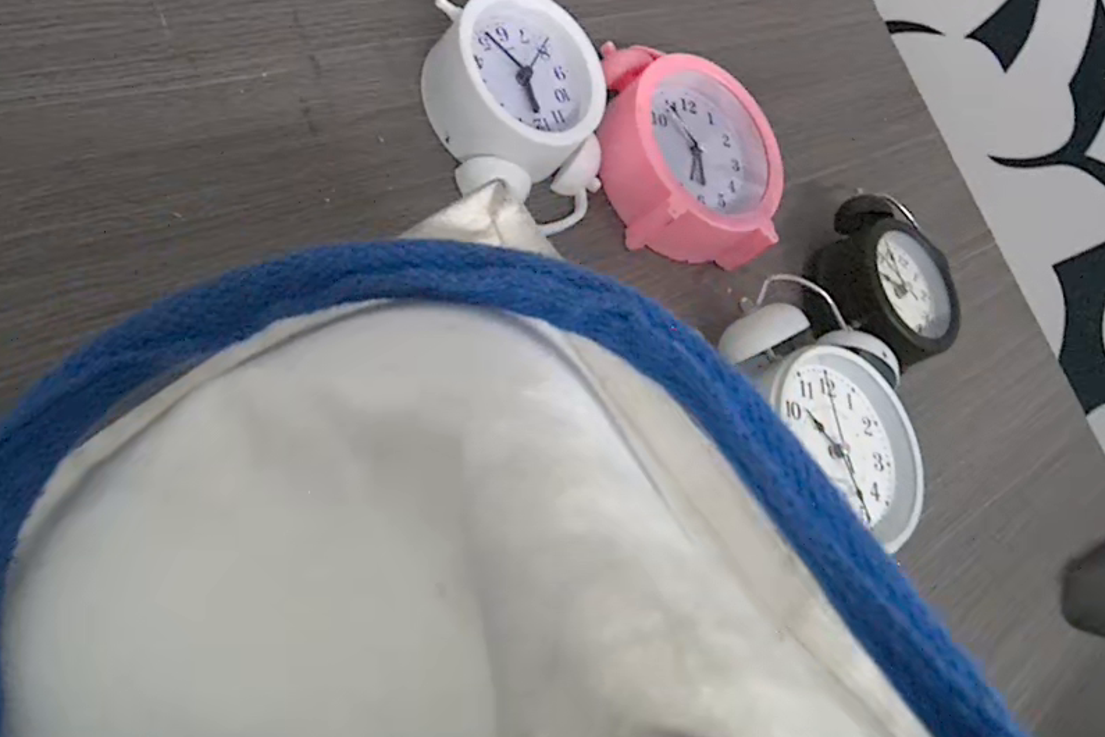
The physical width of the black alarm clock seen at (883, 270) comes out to 10 cm.
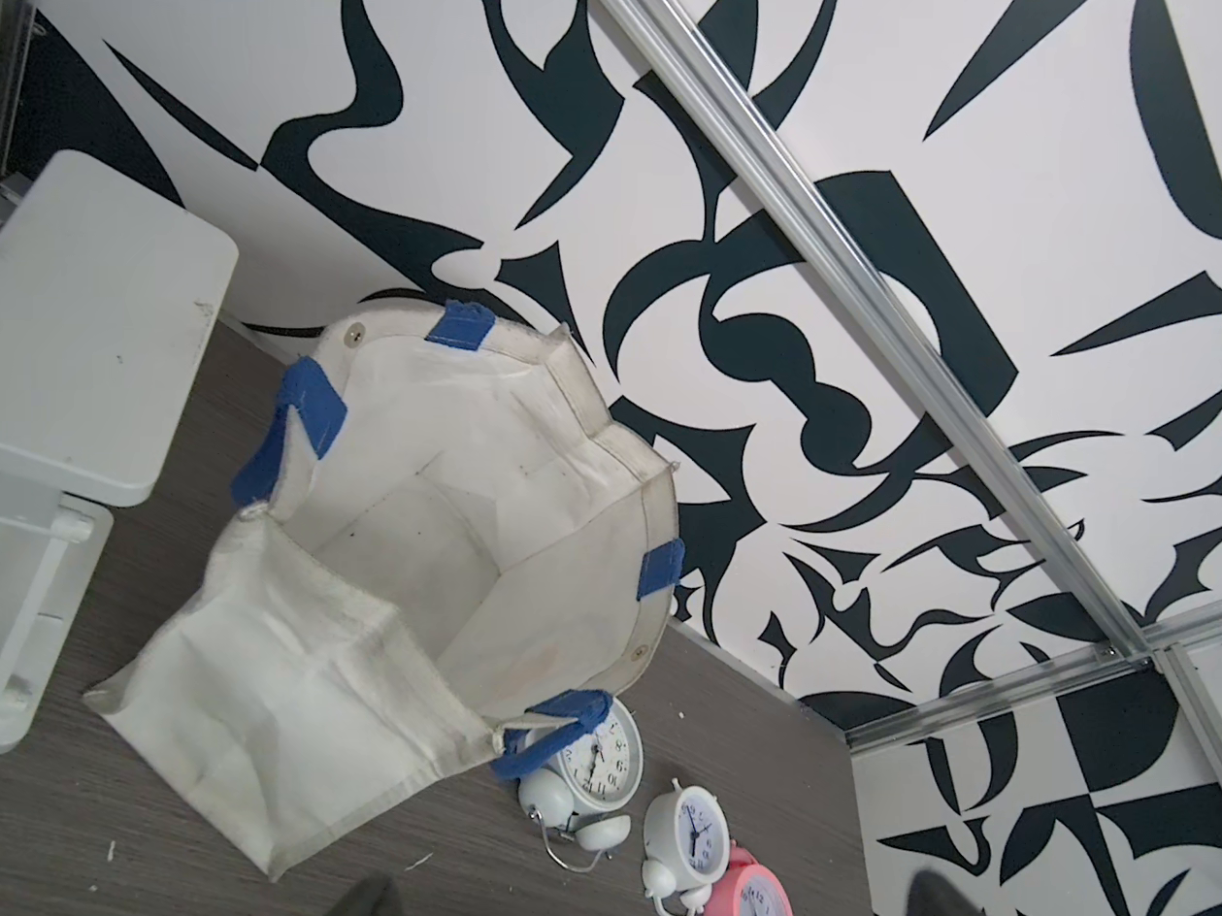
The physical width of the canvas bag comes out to 21 cm.
